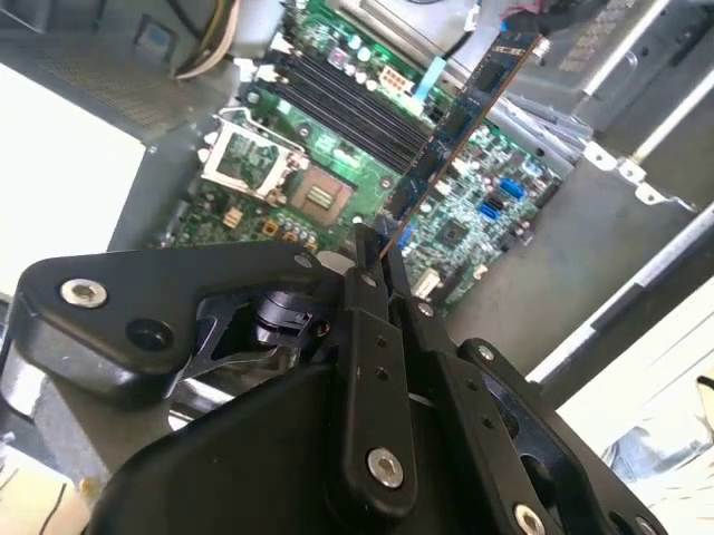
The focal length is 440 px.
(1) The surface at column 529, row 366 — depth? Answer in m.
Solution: 0.293
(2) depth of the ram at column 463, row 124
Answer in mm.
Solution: 139
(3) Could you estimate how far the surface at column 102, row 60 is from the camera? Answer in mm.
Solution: 254
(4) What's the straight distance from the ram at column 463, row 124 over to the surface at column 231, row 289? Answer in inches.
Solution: 3.6
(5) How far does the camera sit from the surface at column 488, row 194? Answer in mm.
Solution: 357
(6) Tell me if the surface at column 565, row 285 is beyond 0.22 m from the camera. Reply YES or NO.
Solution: YES.
